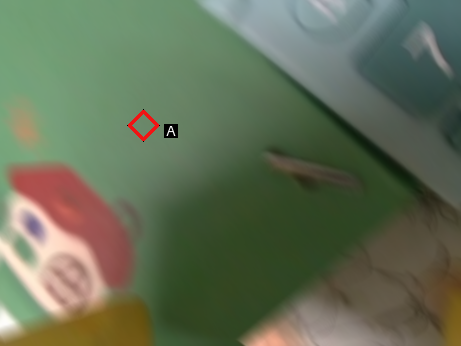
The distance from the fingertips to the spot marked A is 48 mm.
